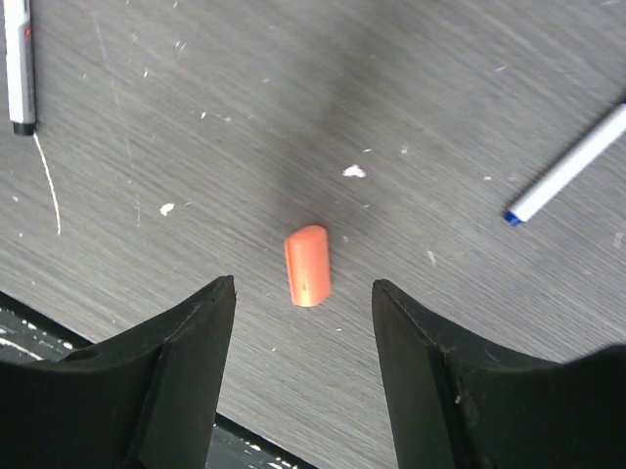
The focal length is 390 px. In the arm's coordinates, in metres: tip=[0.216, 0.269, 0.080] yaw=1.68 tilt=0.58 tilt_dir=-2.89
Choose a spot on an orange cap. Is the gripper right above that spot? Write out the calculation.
Orange cap: at (307, 244)
Where the gripper would land: (312, 244)
Gap right in the image ≈ -0.002 m
Gap up in the image ≈ 0.000 m
Image right, in the arm's axes = (cos(yaw), sin(yaw)) = (cos(1.68), sin(1.68)) = (-0.109, 0.994)
Image up, in the arm's axes = (-sin(yaw), cos(yaw)) = (-0.994, -0.109)
Move = gap right × image right + gap up × image up = -0.002 × (-0.109, 0.994) + 0.000 × (-0.994, -0.109) = (0.000, -0.002) m
Goal = tip + move = (0.216, 0.269) + (0.000, -0.002) = (0.216, 0.267) m
Length of the move = √(0.000² + (-0.002)²) = 0.002 m
Lined up (within 0.02 m)? 0.002 < 0.02, so yes
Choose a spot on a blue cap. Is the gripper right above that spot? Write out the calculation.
Blue cap: at (510, 217)
Where the gripper would land: (312, 244)
Gap right in the image ≈ 0.100 m
Gap up in the image ≈ 0.014 m
Image right, in the arm's axes = (cos(yaw), sin(yaw)) = (cos(1.68), sin(1.68)) = (-0.109, 0.994)
Image up, in the arm's axes = (-sin(yaw), cos(yaw)) = (-0.994, -0.109)
Move = gap right × image right + gap up × image up = 0.100 × (-0.109, 0.994) + 0.014 × (-0.994, -0.109) = (-0.025, 0.098) m
Goal = tip + move = (0.216, 0.269) + (-0.025, 0.098) = (0.191, 0.367) m
Length of the move = √((-0.025)² + 0.098²) = 0.101 m
Lined up (within 0.02 m)? 0.101 ≥ 0.02, so no
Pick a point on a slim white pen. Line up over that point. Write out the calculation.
Slim white pen: at (611, 127)
Where the gripper would land: (312, 244)
Gap right in the image ≈ 0.137 m
Gap up in the image ≈ 0.058 m
Image right, in the arm's axes = (cos(yaw), sin(yaw)) = (cos(1.68), sin(1.68)) = (-0.109, 0.994)
Image up, in the arm's axes = (-sin(yaw), cos(yaw)) = (-0.994, -0.109)
Move = gap right × image right + gap up × image up = 0.137 × (-0.109, 0.994) + 0.058 × (-0.994, -0.109) = (-0.073, 0.130) m
Goal = tip + move = (0.216, 0.269) + (-0.073, 0.130) = (0.143, 0.399) m
Length of the move = √((-0.073)² + 0.130²) = 0.149 m
Lined up before moving (within 0.02 m)? 0.149 ≥ 0.02, so no
